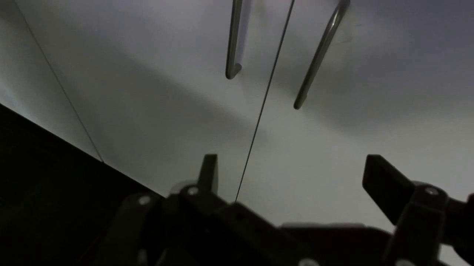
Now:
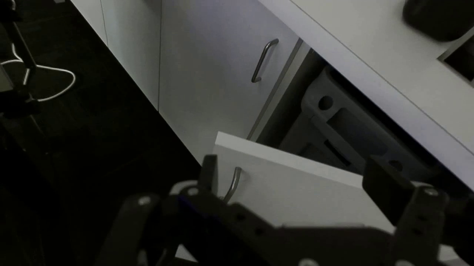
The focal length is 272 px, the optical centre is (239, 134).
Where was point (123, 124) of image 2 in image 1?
[68, 193]
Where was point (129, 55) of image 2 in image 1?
[31, 102]
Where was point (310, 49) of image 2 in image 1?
out of view
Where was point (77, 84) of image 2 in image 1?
out of view
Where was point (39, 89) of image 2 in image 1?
out of view
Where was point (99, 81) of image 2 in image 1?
[12, 150]
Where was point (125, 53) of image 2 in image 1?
[25, 101]
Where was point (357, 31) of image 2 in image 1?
out of view
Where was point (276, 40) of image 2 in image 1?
out of view
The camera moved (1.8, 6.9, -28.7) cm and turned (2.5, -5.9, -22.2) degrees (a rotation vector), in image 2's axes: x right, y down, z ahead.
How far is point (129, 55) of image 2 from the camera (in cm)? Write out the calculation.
Match in image 1: (31, 102)
Lens distortion: small
Without the rotation = (31, 102) rotated by (-2.5, 5.9, 22.2) degrees = (96, 50)
Disparity in x = 96 - 129 = -33 px
Pixels from centre = 96 - 239 = -143 px
Depth = (focal length * move right - pixels from centre * move ahead) / disparity = (272 * 1.8 - (-143) * (-28.7)) / (-33) = (489.6 - 4104.1) / (-33) = -3614.5 / (-33) = 109.5 cm
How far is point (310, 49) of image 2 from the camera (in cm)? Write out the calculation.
Match in image 1: out of view, so can't triangulate
Estimated depth ≈ 47.3 cm
